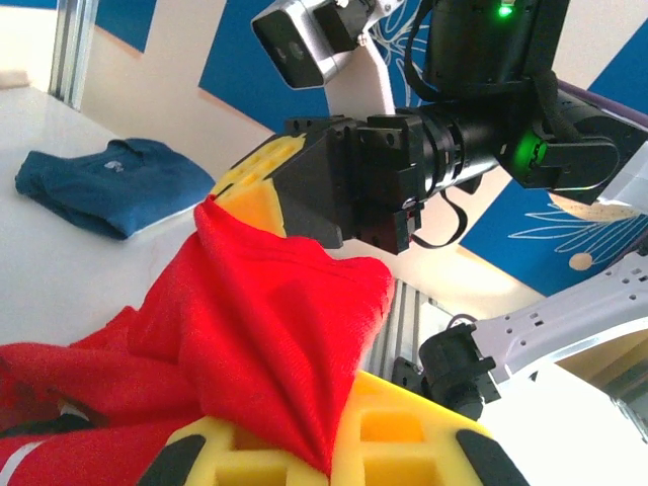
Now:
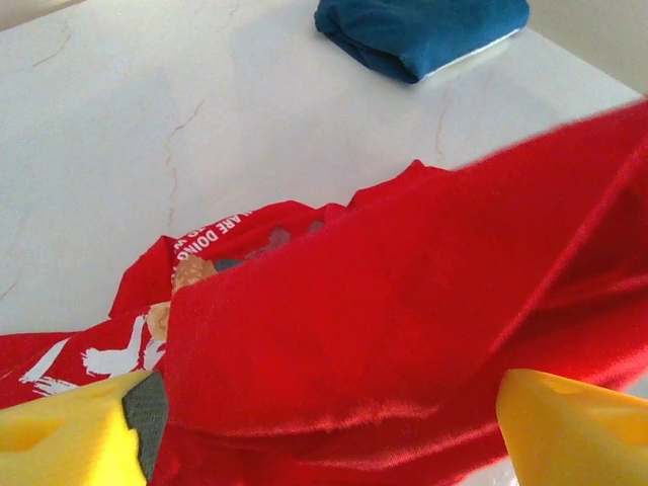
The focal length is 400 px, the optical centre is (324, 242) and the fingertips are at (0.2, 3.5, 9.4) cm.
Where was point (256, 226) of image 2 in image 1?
out of view
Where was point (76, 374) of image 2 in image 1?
out of view
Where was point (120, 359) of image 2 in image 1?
out of view
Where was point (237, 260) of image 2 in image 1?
out of view
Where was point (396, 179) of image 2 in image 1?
[107, 327]
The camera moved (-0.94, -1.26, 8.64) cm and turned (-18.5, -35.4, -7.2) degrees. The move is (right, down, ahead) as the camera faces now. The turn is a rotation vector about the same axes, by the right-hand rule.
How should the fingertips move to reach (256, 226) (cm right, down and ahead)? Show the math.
Same point in image 1: out of view, so can't triangulate
Depth: about 30.7 cm
Right of the camera = (x - centre x) * depth / focal length = (256 - 324) * 30.7 / 400 = -5.2 cm
Down from the camera = (y - centre y) * depth / focal length = (226 - 242) * 30.7 / 400 = -1.2 cm
Offset = (right, down, depth) - fingertips = (-5.2, -1.2, 30.7) - (0.2, 3.5, 9.4) = (-5.4, -4.7, 21.3) cm
Between the fingers? no
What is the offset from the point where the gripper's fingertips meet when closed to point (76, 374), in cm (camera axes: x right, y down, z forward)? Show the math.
Same point in image 1: out of view, so can't triangulate
Depth: about 23.8 cm
Right of the camera: about -15.0 cm
Down from the camera: about 8.0 cm
Offset = (right, down, depth) - fingertips = (-15.0, 8.0, 23.8) - (0.2, 3.5, 9.4) = (-15.2, 4.5, 14.4) cm
Between the fingers? no
